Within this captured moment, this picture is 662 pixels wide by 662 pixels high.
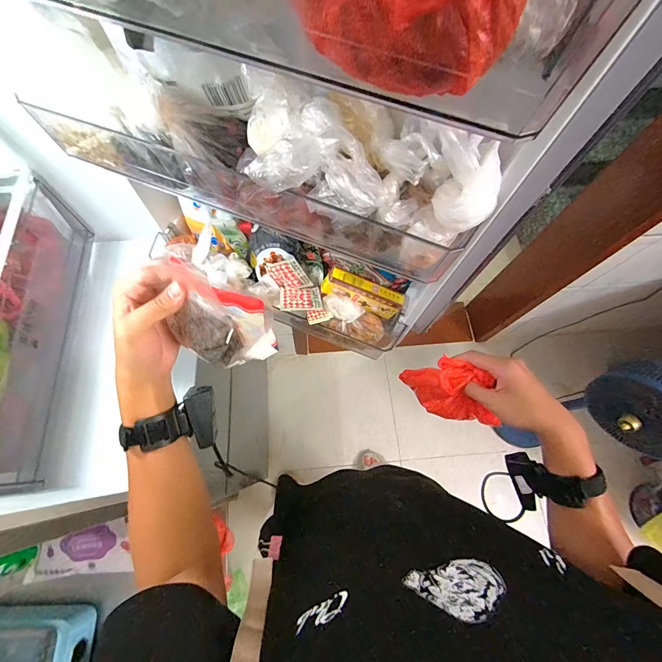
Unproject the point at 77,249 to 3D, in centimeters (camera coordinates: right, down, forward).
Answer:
(-49.3, -15.6, 63.1)

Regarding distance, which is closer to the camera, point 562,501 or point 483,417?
point 562,501

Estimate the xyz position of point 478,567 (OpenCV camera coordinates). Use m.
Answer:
(0.120, 0.196, 0.276)

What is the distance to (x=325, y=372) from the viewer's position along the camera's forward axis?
5.961 feet

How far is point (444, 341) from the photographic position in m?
2.120

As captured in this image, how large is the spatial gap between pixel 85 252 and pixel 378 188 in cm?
65.5

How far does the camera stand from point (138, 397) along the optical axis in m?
0.352

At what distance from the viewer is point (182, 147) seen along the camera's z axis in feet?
0.941

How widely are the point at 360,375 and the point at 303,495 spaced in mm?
1201

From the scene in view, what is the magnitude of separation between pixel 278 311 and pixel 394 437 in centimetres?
142.4

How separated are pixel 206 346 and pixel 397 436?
1588 mm

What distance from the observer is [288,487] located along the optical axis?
680 mm

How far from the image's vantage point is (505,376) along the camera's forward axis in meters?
0.456

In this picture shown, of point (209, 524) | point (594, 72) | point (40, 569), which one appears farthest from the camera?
point (40, 569)

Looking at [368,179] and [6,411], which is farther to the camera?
[6,411]

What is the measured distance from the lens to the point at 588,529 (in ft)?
1.352

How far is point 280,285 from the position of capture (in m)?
0.552

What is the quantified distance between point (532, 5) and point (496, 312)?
2230 mm

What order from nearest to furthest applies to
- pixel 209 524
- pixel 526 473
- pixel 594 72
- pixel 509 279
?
pixel 594 72 → pixel 209 524 → pixel 526 473 → pixel 509 279

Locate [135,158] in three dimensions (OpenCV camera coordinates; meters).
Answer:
(-0.183, -0.160, 0.308)

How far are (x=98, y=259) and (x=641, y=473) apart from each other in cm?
273.9

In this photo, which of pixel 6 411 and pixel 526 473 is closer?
pixel 526 473

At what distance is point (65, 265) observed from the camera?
61.0 centimetres
